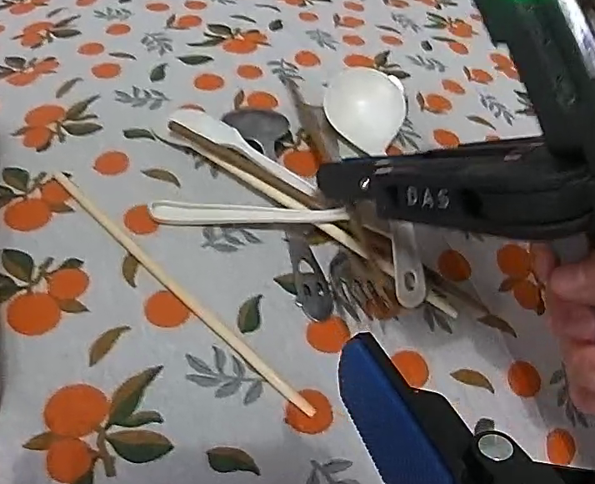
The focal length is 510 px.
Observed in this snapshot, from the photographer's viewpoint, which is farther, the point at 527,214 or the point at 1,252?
the point at 1,252

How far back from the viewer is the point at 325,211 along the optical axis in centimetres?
27.9

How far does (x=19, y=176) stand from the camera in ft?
0.88

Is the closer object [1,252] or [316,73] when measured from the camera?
[1,252]

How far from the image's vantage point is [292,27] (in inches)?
16.77

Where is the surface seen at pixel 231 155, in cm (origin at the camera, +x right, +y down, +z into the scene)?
(-3.8, -5.0, 29.1)

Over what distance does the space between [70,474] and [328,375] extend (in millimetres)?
118

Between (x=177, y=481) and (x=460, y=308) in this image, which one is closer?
(x=177, y=481)

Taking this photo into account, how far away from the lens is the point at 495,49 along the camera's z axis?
470mm

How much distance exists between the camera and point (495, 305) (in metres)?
0.27

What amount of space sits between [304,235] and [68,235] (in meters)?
0.12

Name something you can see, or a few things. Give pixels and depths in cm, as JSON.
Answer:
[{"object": "white tablecloth", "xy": [137, 470], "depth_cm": 18.4}]

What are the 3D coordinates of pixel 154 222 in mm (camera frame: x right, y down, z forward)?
(-76, -10, 265)

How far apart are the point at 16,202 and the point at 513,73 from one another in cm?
43.7

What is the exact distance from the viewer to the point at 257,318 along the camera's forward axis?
239mm

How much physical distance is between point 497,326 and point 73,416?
212mm

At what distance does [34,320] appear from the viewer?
214 mm

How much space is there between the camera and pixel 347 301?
25.5 centimetres
